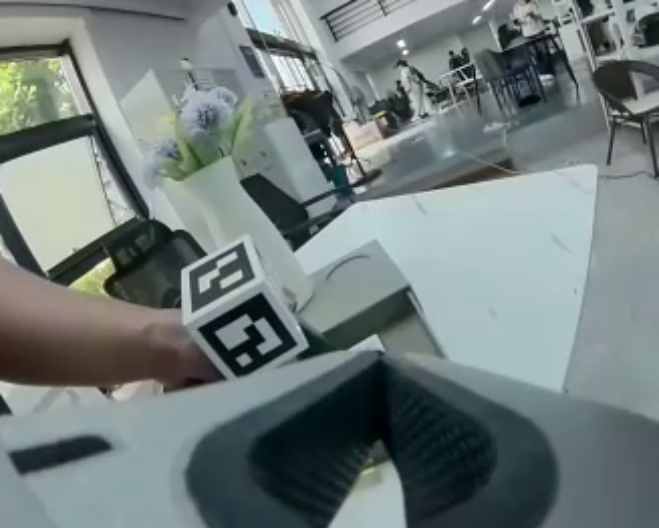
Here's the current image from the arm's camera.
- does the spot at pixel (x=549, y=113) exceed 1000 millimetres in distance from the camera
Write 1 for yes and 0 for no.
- 1
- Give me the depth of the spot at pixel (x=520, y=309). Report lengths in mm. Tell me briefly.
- 296 millimetres, roughly.
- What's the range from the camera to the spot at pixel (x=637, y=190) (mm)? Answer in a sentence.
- It's roughly 1148 millimetres from the lens.
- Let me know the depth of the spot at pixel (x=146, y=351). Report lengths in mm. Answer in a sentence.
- That's 266 millimetres.
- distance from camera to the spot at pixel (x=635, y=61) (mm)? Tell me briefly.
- Close to 1045 millimetres.
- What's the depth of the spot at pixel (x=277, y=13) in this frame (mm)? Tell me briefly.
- 3693 millimetres from the camera.
